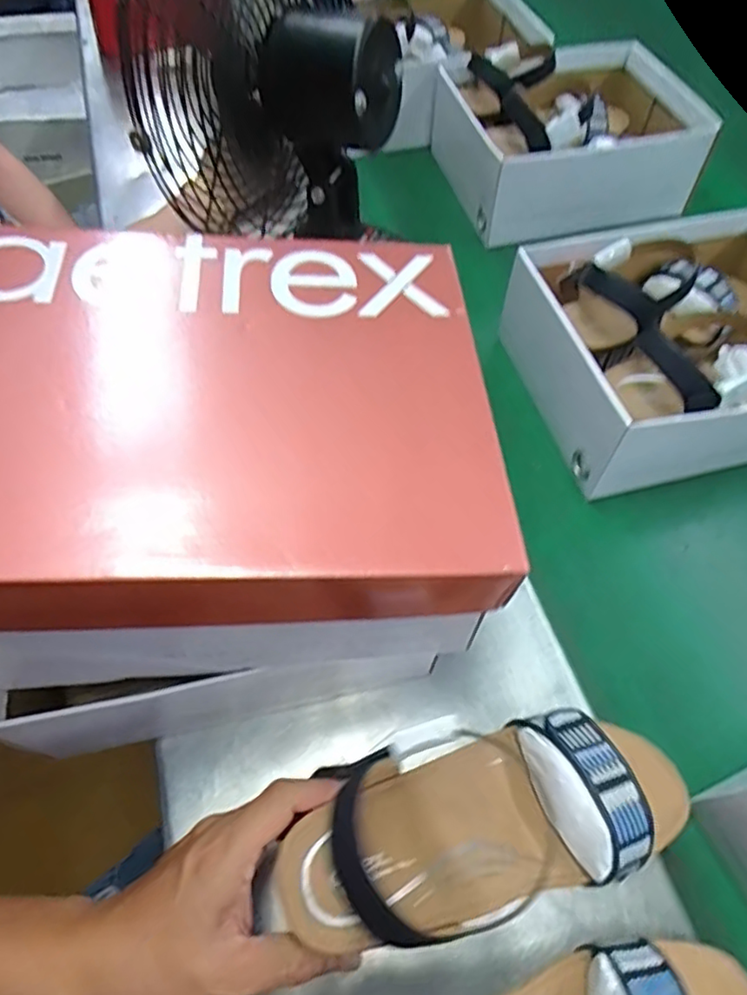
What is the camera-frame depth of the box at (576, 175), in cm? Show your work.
Edge pixels: (437, 165), (718, 117)
Real span across the view: about 34.0 cm
Apparent span = sqrt((718 - 437)^2 + (165 - 117)^2) = 285 px
Focal length: about 610 px
Distance from the camera = focal length * real span / apparent span = 610 * 34.0 / 285 = 72.8 cm
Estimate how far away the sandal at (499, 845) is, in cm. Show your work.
Edge pixels: (253, 890), (683, 779)
Real span across the view: about 23.3 cm
Apparent span = sqrt((683 - 253)^2 + (890 - 779)^2) = 444 px
Distance from the camera = focal length * real span / apparent span = 610 * 23.3 / 444 = 32.0 cm
